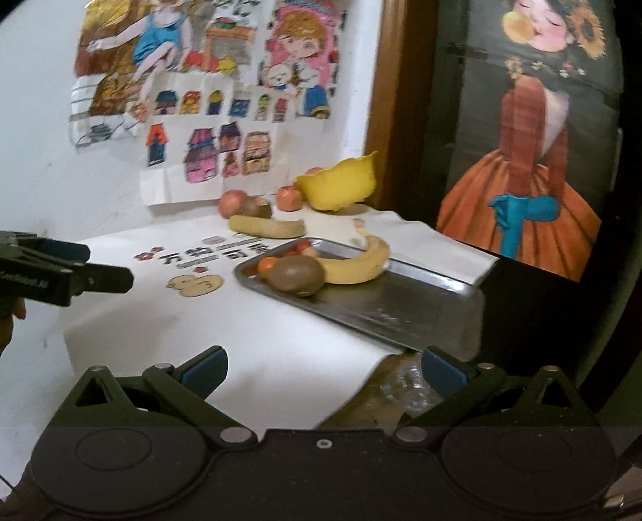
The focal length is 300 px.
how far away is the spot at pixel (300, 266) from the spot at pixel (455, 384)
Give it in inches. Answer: It comes to 10.1 inches.
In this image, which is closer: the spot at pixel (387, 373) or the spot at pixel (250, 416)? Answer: I'd say the spot at pixel (250, 416).
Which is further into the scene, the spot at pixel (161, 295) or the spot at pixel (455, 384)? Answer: It's the spot at pixel (161, 295).
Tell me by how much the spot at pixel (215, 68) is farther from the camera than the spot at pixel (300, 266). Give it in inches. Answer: About 5.1 inches.
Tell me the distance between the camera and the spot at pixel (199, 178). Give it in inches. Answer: It's 21.6 inches away.
